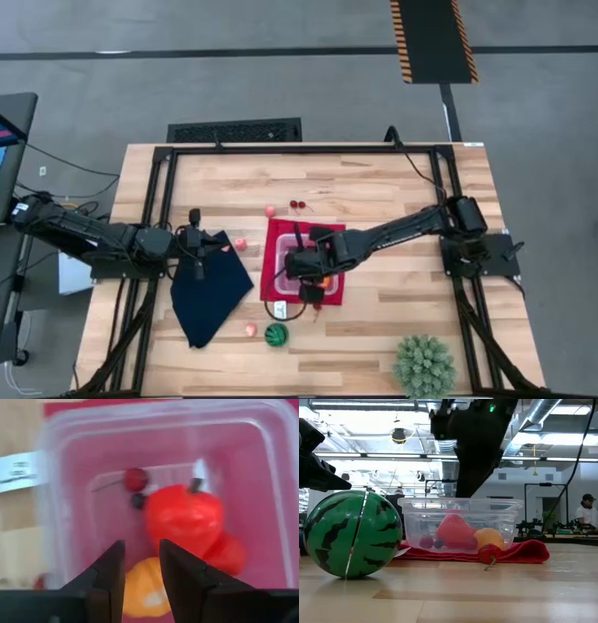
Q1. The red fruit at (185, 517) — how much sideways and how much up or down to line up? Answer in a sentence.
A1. The in-plane displacement between the gripper axis and the red fruit at (185, 517) amounts to 31 mm to the right and 5 mm up.

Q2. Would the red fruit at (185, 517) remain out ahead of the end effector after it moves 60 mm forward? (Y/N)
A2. N.

